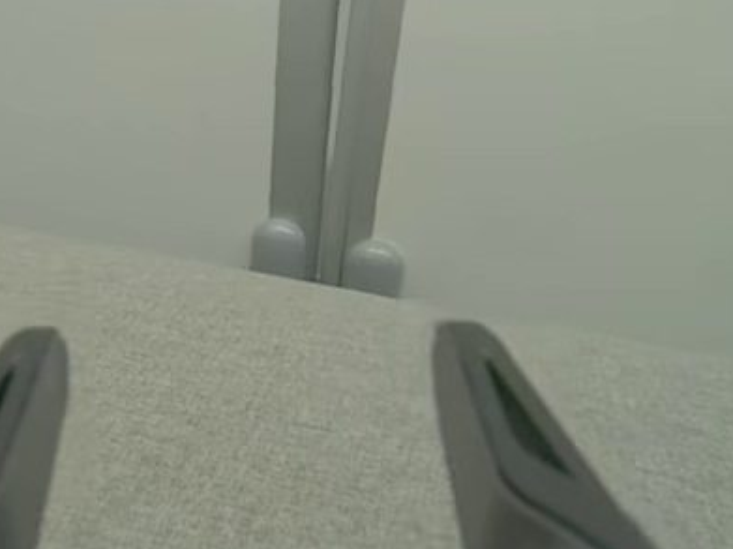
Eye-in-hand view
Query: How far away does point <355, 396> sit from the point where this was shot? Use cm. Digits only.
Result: 27.5
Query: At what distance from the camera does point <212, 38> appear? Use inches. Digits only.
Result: 23.6
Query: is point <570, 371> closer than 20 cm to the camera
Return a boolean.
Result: False
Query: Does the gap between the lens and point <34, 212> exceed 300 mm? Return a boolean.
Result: True
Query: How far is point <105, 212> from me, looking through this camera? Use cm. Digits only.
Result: 67.4
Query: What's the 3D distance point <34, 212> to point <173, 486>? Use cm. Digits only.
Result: 51.2
